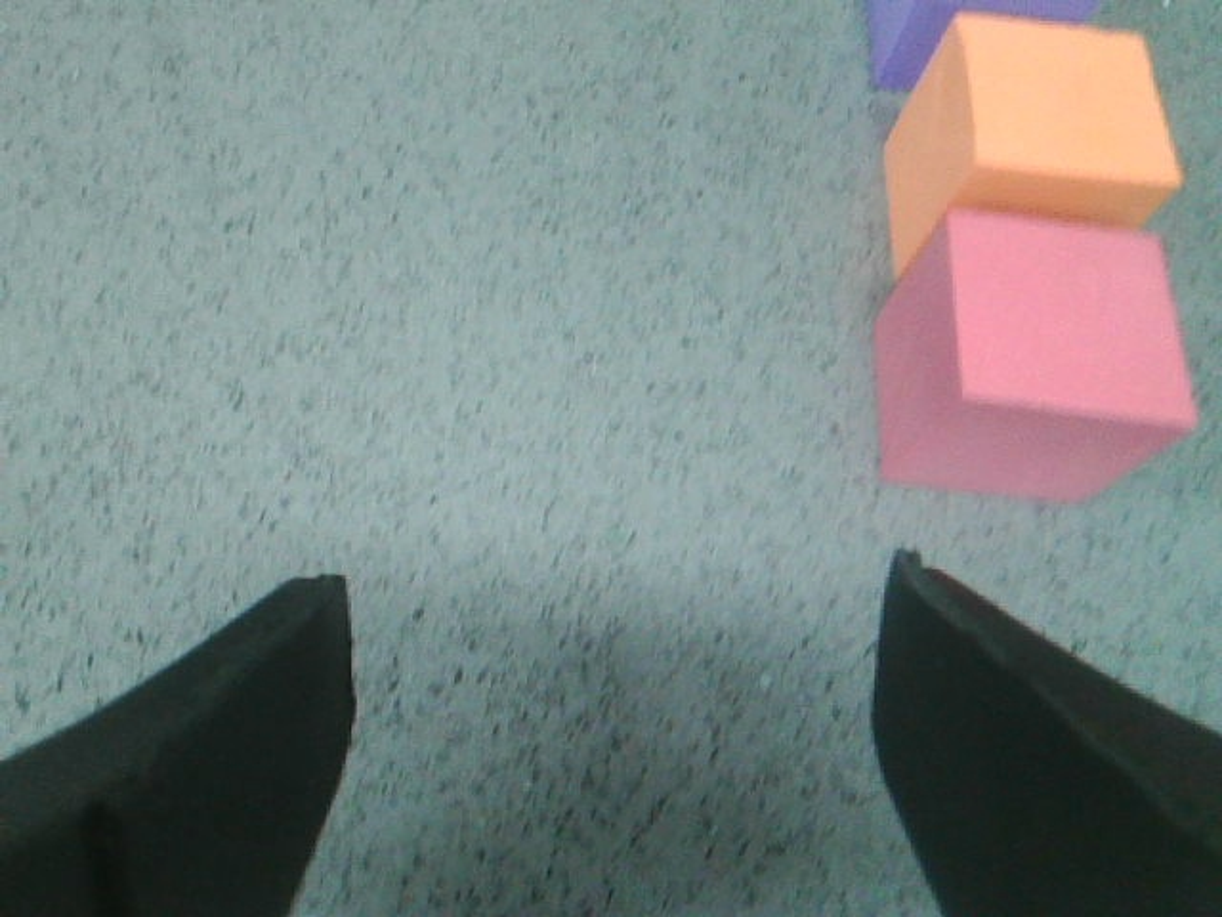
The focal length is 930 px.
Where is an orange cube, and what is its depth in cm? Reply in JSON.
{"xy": [1033, 115], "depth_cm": 26.7}
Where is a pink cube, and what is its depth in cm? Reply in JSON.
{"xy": [1033, 371], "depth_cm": 23.4}
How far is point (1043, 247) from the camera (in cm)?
25.1
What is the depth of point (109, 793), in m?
0.068
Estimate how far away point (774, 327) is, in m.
0.301
